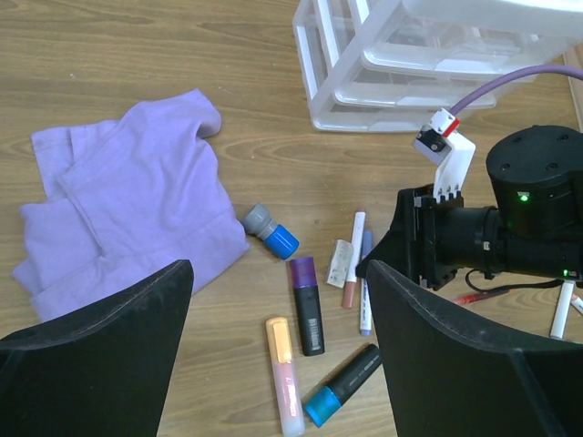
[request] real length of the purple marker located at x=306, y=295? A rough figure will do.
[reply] 10 cm.
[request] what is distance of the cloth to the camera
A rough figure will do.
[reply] 34 cm.
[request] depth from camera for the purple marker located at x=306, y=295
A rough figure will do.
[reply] 39 cm.
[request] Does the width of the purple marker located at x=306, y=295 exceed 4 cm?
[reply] No.
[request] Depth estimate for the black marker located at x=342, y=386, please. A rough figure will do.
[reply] 38 cm.
